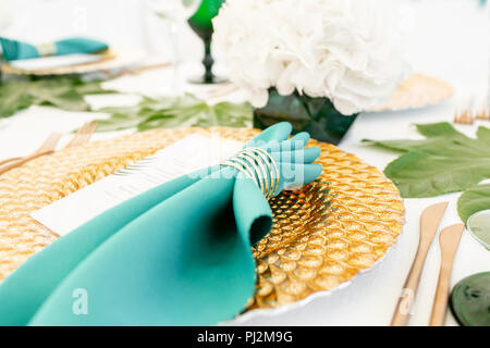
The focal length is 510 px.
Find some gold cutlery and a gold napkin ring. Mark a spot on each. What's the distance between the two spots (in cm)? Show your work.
Gold cutlery: at (418, 262), depth ~ 37.6 cm
Gold napkin ring: at (257, 169), depth ~ 39.9 cm
Difference in the image plane ~ 13.7 cm
Depth difference = 39.9 - 37.6 = 2.3 cm
Distance = sqrt(difference in the image plane**2 + depth difference**2) = sqrt(13.7**2 + 2.3**2) = 13.9 cm
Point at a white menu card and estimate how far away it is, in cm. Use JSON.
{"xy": [135, 182], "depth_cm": 44.2}
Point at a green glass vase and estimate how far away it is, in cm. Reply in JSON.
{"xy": [305, 116], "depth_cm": 55.5}
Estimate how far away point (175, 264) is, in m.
0.33
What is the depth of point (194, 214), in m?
0.36
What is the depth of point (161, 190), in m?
0.39
